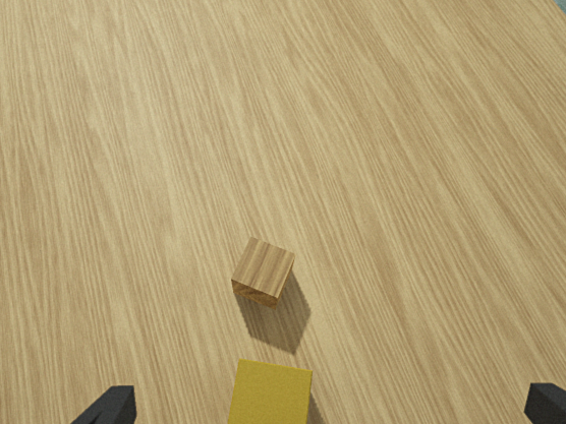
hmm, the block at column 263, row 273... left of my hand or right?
left
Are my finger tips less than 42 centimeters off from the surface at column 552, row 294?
yes
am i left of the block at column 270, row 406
no
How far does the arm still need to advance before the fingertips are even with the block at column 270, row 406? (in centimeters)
8.3 centimeters
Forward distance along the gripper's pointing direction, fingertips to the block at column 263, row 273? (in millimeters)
132 millimeters
